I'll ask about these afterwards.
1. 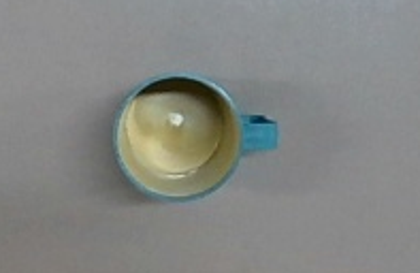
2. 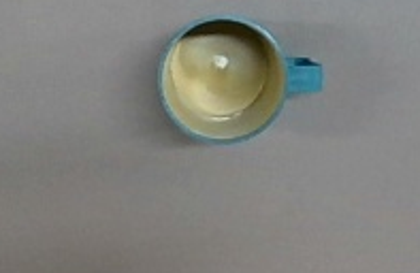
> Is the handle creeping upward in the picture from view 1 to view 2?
yes
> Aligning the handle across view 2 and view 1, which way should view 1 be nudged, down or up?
up
